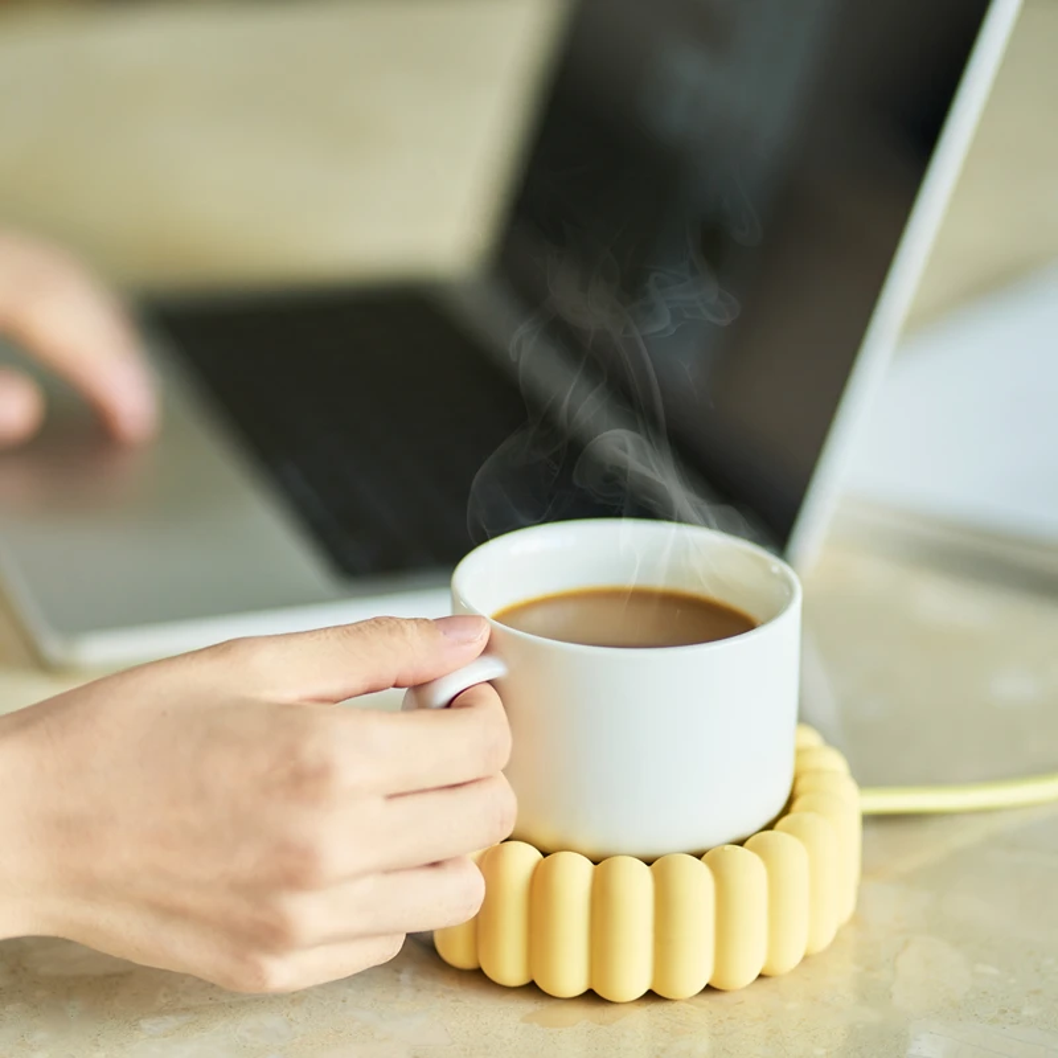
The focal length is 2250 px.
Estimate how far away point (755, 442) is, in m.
0.744
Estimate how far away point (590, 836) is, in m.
0.542
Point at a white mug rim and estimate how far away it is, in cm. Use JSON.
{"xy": [632, 651], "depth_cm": 52.3}
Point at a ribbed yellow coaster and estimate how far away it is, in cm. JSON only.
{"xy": [672, 901], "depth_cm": 53.0}
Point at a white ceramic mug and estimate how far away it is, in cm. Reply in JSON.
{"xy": [639, 701], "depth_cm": 52.6}
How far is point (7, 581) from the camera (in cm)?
73.8
